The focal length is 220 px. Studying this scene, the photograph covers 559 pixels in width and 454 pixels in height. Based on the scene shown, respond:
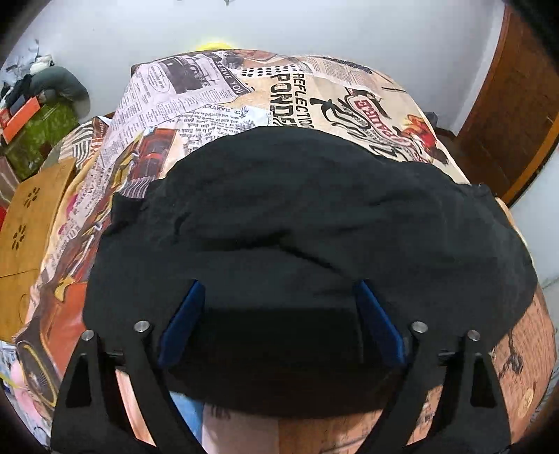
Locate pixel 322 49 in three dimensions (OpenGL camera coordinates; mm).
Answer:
(238, 985, -883)

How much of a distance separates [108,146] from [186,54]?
0.291 m

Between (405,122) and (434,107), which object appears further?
(434,107)

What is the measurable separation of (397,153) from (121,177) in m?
0.391

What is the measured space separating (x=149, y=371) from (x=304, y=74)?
48.0 cm

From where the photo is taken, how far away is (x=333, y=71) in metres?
0.384

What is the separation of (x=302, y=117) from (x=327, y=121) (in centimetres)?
4.5

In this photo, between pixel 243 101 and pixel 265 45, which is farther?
pixel 265 45

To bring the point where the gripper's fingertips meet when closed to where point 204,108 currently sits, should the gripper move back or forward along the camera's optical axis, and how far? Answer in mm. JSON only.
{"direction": "forward", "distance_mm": 166}

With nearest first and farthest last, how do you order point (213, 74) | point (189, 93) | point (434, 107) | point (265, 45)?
1. point (189, 93)
2. point (213, 74)
3. point (265, 45)
4. point (434, 107)

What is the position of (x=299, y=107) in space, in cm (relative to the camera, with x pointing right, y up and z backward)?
(3.6, 20.8, -34.0)

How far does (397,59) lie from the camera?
91.1 centimetres

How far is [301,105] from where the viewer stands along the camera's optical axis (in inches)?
13.48

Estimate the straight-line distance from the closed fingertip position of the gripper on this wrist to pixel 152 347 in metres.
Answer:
0.087

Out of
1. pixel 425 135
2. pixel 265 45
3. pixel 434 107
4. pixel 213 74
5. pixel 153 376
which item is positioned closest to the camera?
pixel 153 376

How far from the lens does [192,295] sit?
3.64 inches

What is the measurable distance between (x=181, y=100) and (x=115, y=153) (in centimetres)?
13.9

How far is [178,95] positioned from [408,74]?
1521mm

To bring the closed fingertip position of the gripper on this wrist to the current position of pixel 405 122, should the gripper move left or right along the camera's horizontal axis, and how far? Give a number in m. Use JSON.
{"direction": "right", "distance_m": 0.289}

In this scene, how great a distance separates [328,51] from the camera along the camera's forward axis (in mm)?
898

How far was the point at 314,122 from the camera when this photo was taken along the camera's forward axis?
1.051 feet

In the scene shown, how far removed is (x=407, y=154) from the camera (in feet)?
0.887

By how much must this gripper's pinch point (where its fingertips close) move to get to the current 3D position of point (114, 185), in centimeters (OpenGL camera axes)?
(-23.7, 9.1, -10.7)

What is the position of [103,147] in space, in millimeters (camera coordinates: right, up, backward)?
(-291, 128, -246)

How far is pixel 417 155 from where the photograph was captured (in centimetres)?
29.8

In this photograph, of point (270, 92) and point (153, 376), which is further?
point (270, 92)

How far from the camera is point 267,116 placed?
12.56 inches
